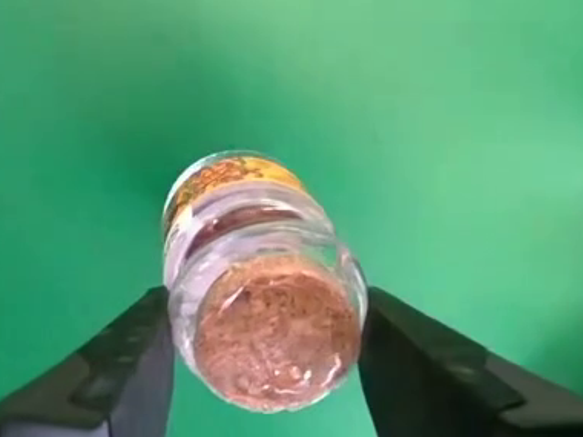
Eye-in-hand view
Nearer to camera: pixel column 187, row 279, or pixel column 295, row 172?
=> For pixel column 187, row 279 versus pixel column 295, row 172, closer to the camera is pixel column 187, row 279.
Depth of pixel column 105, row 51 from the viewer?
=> The distance from the camera to pixel column 105, row 51 is 134 mm.
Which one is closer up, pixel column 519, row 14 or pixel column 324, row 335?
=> In this photo, of pixel column 519, row 14 and pixel column 324, row 335, the one closer to the camera is pixel column 324, row 335.
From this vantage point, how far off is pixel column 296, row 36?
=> Pixel column 296, row 36 lies at roughly 140 mm from the camera.
